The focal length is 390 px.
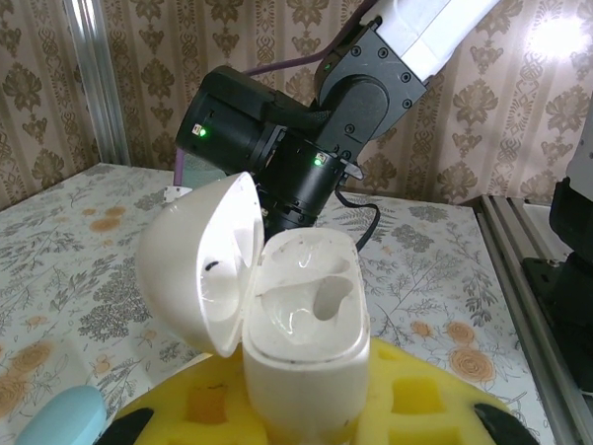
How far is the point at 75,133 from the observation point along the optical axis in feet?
2.365

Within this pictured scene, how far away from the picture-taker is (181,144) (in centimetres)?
27.6

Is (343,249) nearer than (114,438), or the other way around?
(114,438)

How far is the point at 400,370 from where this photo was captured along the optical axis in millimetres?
73

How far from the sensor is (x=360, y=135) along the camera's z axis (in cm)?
25.9

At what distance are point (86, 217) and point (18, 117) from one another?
204 millimetres

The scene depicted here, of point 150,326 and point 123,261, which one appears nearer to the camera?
point 150,326

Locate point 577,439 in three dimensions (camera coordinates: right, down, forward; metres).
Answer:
(0.213, 0.164, 0.284)

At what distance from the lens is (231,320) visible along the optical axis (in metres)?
0.066

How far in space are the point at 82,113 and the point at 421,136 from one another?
0.627 metres

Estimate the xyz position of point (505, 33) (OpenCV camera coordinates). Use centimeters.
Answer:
(30.8, -27.9, 55.2)

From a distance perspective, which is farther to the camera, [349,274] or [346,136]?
[346,136]

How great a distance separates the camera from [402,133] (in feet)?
2.150

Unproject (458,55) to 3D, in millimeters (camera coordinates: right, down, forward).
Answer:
(249, -256, 580)

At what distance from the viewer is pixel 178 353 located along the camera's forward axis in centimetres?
35.0

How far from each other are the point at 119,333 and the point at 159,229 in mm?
353

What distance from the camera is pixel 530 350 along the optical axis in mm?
361

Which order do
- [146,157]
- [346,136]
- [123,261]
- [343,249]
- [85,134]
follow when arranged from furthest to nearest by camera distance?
[146,157], [85,134], [123,261], [346,136], [343,249]

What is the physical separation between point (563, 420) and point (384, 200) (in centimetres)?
40.4

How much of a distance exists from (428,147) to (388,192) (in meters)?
0.110

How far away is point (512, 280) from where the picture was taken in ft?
1.499

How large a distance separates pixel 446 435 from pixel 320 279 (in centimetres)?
3.2

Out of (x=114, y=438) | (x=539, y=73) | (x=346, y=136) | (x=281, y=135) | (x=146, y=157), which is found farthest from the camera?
(x=146, y=157)
